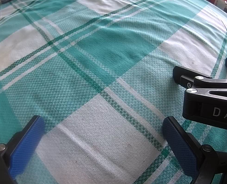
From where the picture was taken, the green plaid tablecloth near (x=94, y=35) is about 17 centimetres away.
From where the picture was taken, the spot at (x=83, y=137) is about 11 centimetres away.
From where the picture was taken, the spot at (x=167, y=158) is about 10 centimetres away.
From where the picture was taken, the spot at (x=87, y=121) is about 11 centimetres away.
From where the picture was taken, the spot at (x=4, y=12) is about 21 centimetres away.
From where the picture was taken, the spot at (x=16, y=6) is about 22 centimetres away.
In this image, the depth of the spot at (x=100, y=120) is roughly 12 centimetres.
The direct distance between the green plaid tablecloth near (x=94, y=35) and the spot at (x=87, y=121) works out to 11 centimetres.
